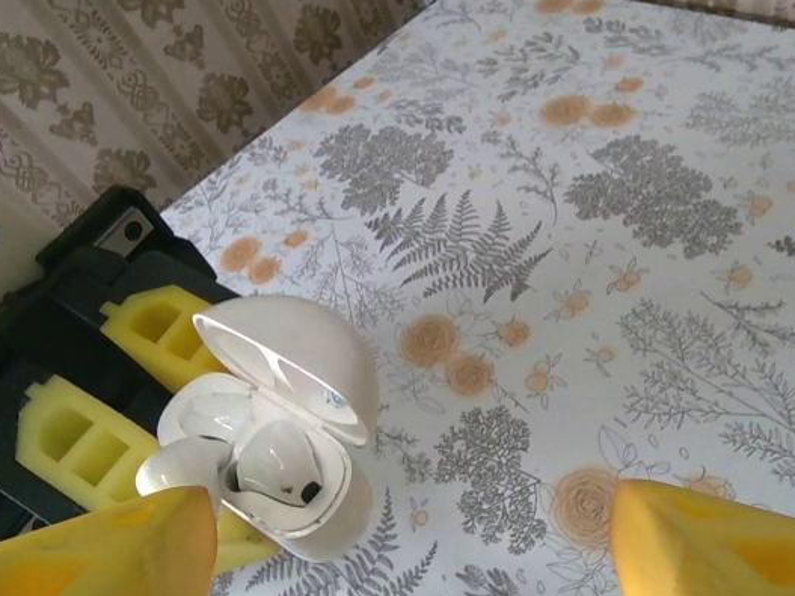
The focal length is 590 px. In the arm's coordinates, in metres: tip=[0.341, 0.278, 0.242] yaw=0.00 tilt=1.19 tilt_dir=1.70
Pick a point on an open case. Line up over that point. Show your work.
Open case: pixel (313, 506)
Where the gripper would land: below the picture
Error right in the picture ≈ -0.023 m
Error up in the picture ≈ 0.008 m
Picture right, in the arm's axes = (cos(yaw), sin(yaw)) = (cos(0.00), sin(0.00)) = (1.000, 0.000)
Picture up, in the arm's axes = (-sin(yaw), cos(yaw)) = (0.000, 1.000)
Move = error right · picture right + error up · picture up = -0.023 · (1.000, 0.000) + 0.008 · (0.000, 1.000) = (-0.023, 0.008) m
New position = tip + move = (0.341, 0.278) + (-0.023, 0.008) = (0.318, 0.286) m
Distance to move = √((-0.023)² + 0.008²) = 0.024 m
Lined up to begin with (within 0.02 m)? 0.024 ≥ 0.02, so no
